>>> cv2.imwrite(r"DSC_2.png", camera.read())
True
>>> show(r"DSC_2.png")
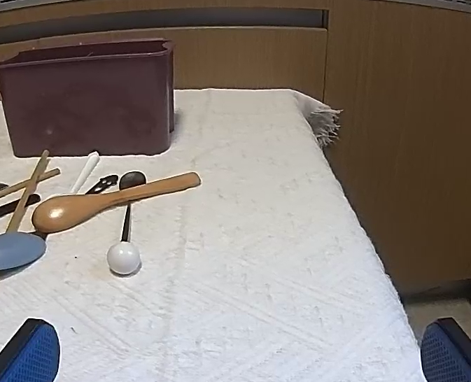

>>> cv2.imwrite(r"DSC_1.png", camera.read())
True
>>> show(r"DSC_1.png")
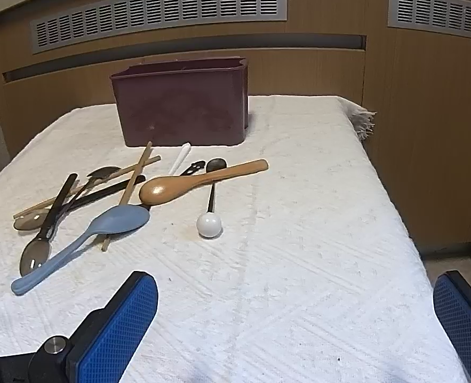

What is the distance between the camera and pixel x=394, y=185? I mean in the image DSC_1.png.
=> 0.694 m
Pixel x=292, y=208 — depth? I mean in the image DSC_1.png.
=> 0.308 m
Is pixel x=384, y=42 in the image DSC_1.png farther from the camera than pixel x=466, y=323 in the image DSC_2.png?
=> nope
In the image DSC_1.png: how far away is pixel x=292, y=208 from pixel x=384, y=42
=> 0.437 m
